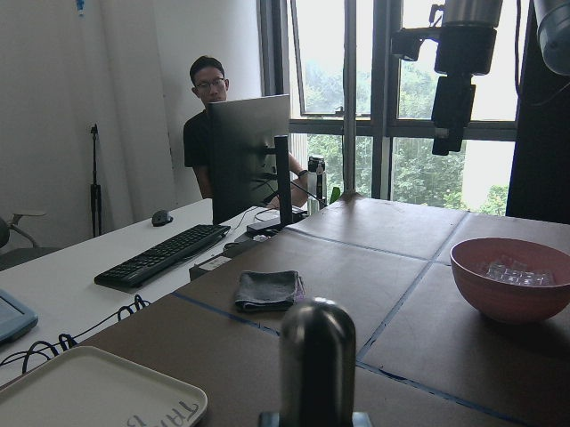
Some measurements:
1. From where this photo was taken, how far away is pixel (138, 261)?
1.166 m
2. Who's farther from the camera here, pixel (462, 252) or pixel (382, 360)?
pixel (462, 252)
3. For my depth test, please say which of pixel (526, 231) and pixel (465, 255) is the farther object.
pixel (526, 231)
